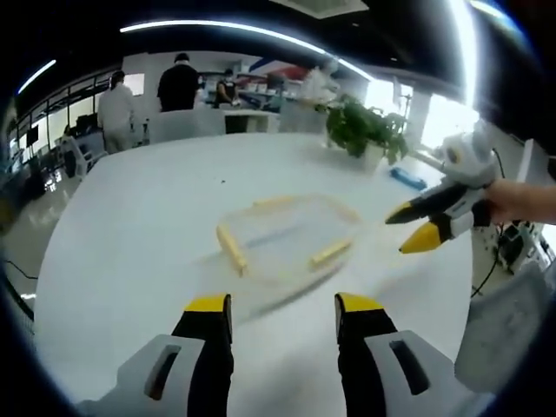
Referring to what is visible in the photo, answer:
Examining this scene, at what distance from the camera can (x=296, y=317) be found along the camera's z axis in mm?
182

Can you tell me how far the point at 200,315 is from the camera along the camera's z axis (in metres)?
0.08

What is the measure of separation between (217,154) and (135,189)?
0.34 meters

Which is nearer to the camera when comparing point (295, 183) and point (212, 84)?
point (295, 183)

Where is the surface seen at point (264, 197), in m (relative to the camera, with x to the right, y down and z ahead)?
(-0.041, -0.026, 0.400)

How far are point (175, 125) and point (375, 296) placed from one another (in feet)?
3.35

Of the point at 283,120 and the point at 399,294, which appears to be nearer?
the point at 399,294

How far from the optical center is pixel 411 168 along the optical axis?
925mm

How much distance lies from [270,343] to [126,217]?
0.35 meters

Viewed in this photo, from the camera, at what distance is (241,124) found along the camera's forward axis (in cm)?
292.7

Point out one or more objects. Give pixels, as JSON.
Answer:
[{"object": "clear container", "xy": [287, 239]}]

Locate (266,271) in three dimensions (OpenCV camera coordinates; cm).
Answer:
(-2.3, 8.2, 23.5)

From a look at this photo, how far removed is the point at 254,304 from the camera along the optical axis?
0.628ft

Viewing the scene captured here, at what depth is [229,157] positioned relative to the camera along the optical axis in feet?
1.98

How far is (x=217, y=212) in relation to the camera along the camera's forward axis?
333 millimetres

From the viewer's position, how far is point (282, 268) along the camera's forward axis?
9.53 inches

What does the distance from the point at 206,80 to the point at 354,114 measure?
12.289 feet

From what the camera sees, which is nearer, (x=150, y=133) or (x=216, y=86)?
(x=150, y=133)
